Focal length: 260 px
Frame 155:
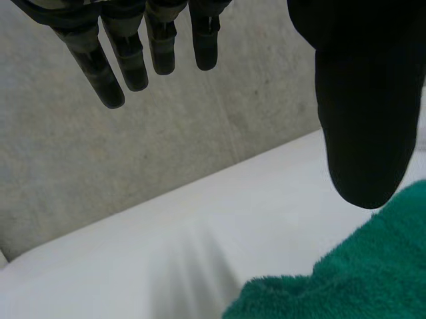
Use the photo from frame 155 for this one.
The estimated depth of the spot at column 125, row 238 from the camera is 49.6 centimeters.
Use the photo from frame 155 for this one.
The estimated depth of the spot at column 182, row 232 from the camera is 46.1 centimeters.
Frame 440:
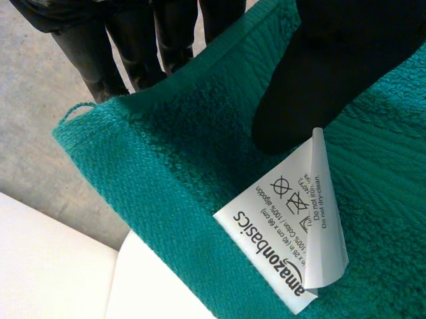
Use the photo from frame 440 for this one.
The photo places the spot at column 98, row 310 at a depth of 39.0 centimeters.
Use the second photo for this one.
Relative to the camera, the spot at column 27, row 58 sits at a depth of 44.8 centimeters.
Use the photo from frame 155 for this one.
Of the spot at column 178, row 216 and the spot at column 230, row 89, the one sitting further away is the spot at column 230, row 89.
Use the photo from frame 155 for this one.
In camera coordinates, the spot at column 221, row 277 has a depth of 34.4 centimeters.
